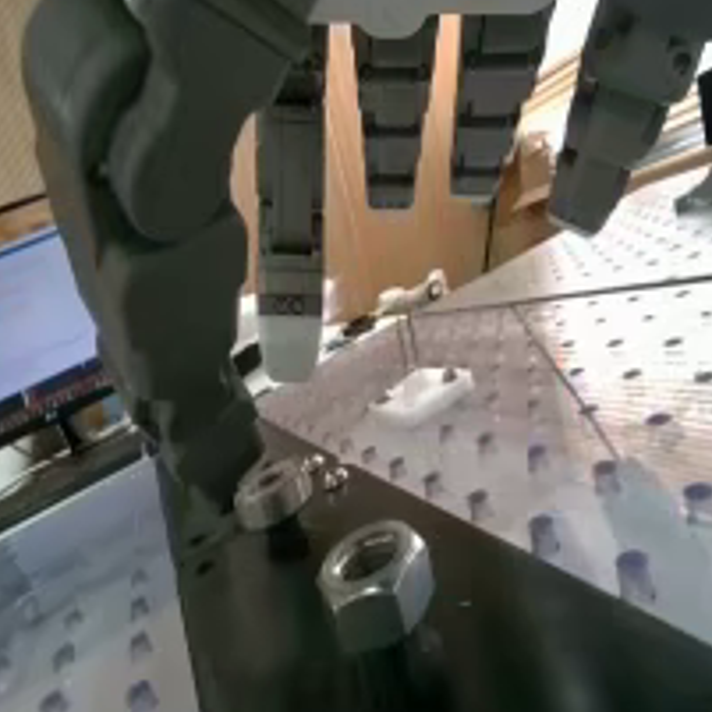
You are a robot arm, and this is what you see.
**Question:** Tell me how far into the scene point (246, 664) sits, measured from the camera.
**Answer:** 107 millimeters

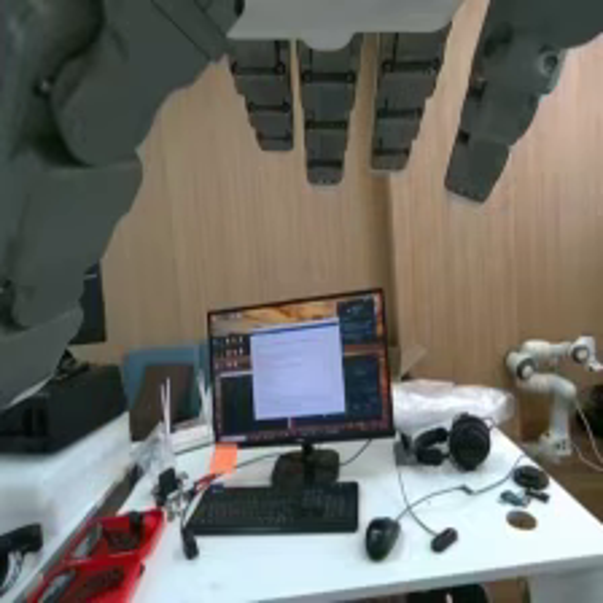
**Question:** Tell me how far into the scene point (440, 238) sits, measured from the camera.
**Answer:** 2506 millimeters

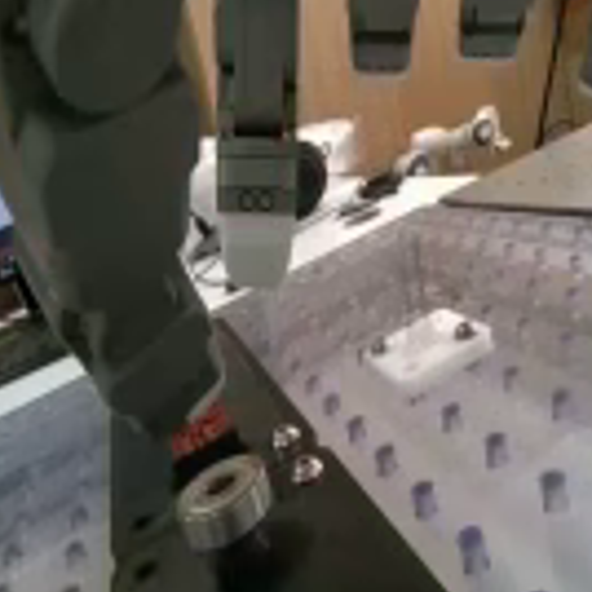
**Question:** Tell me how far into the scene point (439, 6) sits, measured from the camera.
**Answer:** 2815 millimeters

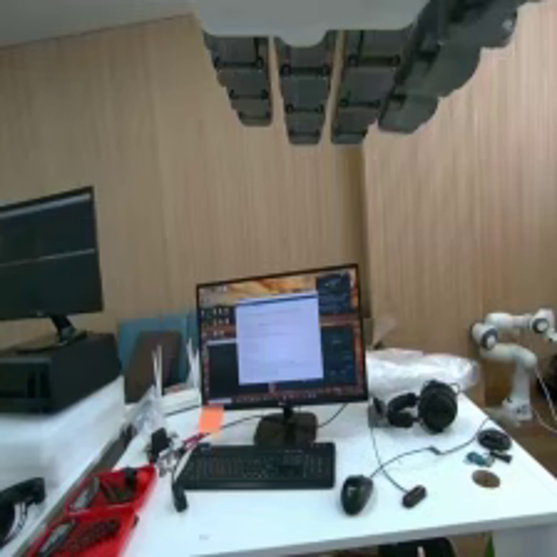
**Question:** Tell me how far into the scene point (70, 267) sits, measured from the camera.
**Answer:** 1159 millimeters

